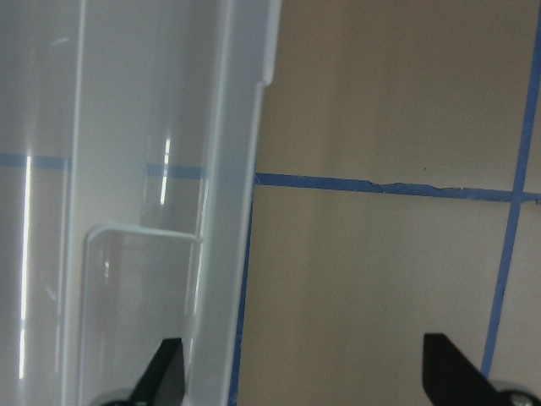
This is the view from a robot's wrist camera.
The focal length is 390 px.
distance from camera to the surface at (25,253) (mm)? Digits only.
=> 321
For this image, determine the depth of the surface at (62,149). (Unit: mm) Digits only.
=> 310
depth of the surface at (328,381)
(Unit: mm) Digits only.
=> 364
